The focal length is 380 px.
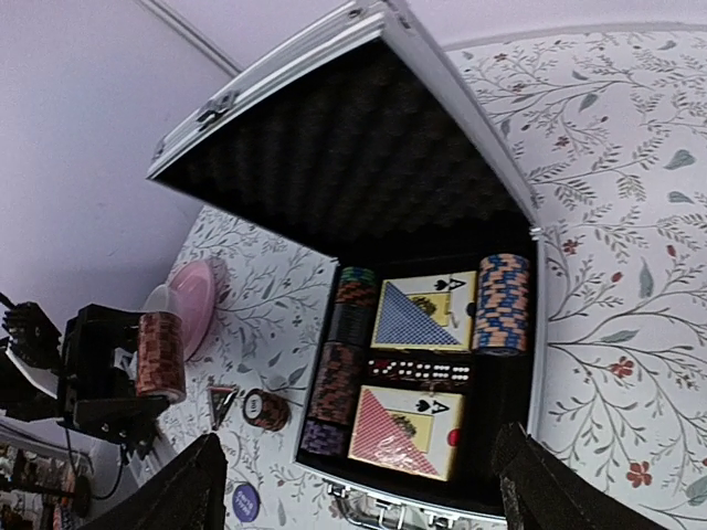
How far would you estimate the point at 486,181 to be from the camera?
9.21 inches

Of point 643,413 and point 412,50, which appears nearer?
point 412,50

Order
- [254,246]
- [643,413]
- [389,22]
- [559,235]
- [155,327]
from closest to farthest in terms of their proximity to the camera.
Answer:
[389,22], [643,413], [155,327], [559,235], [254,246]

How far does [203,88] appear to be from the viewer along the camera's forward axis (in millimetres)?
790

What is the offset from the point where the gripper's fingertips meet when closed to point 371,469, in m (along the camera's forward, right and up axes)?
(0.172, 0.011, -0.110)

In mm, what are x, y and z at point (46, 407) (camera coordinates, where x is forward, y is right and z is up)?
(236, -271, -127)

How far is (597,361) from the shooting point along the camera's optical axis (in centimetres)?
22.2

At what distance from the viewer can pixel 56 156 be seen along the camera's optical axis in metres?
0.587

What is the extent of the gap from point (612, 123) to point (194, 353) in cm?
62.6

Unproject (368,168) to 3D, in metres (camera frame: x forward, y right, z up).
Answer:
(0.232, 0.008, 0.059)

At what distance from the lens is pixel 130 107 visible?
2.237 feet

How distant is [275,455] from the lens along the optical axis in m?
0.361

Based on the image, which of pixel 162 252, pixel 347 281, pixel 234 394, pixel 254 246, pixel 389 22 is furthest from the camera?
pixel 162 252

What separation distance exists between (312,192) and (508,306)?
16.2 cm

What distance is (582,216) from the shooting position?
273 millimetres

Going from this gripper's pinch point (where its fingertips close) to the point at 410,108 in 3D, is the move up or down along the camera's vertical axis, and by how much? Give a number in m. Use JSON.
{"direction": "up", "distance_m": 0.126}

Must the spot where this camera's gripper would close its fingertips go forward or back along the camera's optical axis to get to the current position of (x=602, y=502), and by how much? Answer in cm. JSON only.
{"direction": "back", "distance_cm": 4.2}

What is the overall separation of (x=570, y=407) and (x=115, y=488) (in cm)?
78.4

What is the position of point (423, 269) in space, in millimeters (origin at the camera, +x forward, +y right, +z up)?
(318, 58, -6)

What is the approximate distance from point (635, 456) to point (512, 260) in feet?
0.547

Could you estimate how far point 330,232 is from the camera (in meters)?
0.347

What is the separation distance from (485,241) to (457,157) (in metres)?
0.092

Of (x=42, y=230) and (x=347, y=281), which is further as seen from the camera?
(x=42, y=230)

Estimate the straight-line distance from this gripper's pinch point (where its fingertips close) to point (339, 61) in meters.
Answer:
0.137

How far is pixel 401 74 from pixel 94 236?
0.792 metres

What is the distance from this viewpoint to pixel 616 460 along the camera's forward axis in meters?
0.183

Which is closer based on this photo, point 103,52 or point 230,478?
point 230,478
